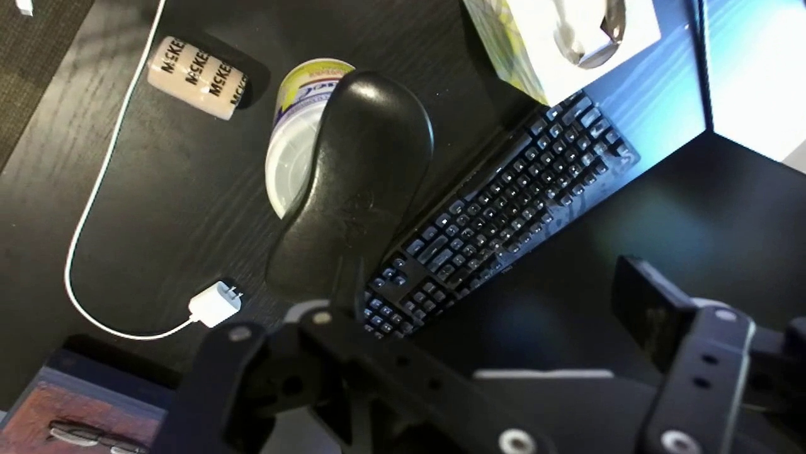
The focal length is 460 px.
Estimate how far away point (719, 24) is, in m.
0.561
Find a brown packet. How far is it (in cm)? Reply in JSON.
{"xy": [198, 78], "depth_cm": 42.8}
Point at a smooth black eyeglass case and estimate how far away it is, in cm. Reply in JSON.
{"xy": [359, 189], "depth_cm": 28.3}
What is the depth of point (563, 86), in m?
0.416
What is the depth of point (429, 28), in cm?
49.4
